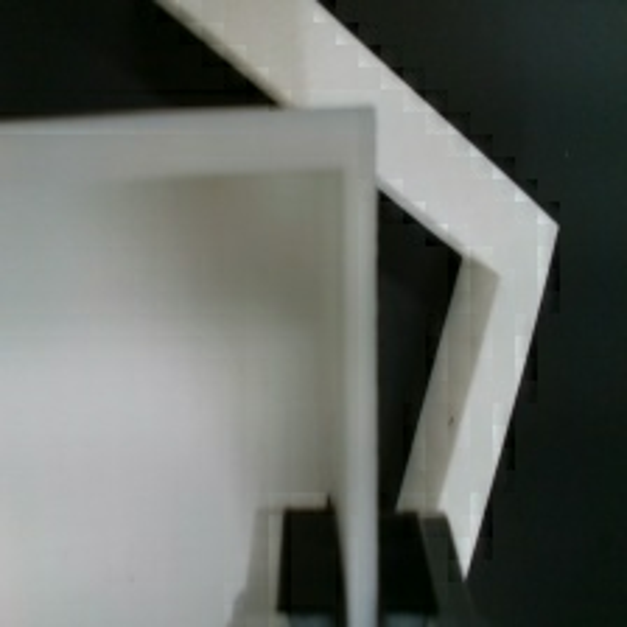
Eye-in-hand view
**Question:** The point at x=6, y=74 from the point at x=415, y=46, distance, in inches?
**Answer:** 6.2 in

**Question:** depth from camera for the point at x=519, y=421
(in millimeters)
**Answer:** 217 mm

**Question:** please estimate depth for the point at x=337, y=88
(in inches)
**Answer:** 6.1 in

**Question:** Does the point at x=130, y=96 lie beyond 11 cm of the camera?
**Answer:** Yes

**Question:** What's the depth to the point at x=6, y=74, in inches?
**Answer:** 6.3 in

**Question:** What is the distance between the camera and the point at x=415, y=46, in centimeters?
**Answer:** 18.7 cm

